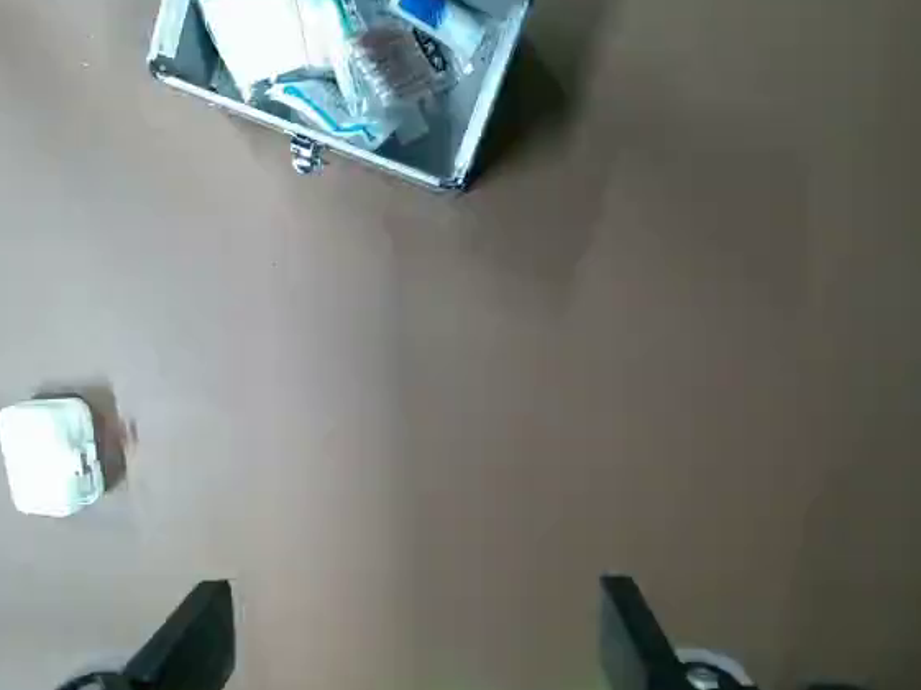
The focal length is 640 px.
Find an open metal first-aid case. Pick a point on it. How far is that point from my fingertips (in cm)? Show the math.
Where the fingertips would meet: at (421, 585), depth: about 15.6 cm
Open metal first-aid case: at (339, 63), depth: about 51.5 cm
Ahead = object depth - fingertip depth = 51.5 - 15.6 = 35.9 cm
Right of the fingertips: about -8.7 cm
Down from the fingertips: about -29.8 cm
Distance = sqrt(ahead^2 + right^2 + down^2) = sqrt(35.9^2 + (-8.7)^2 + (-29.8)^2) = 47.5 cm
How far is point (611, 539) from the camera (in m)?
0.665
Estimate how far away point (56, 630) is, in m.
0.694
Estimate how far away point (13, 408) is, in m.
0.603
